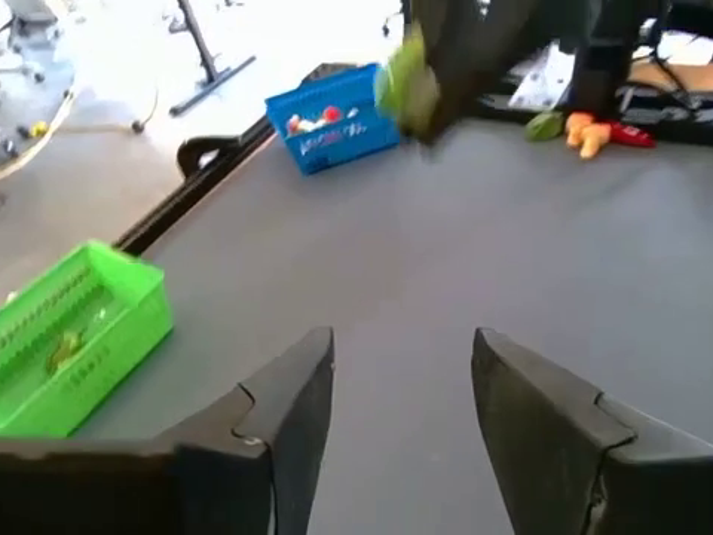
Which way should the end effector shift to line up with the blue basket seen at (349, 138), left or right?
My answer: left.
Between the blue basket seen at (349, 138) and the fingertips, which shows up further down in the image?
The fingertips are further down in the image.
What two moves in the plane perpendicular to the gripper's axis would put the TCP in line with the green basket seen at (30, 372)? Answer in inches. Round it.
Shift 11 in left and 6 in down.
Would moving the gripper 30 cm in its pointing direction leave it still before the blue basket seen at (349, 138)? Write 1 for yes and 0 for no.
1
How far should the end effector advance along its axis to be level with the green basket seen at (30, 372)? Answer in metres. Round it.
I'd say 0.25 m.
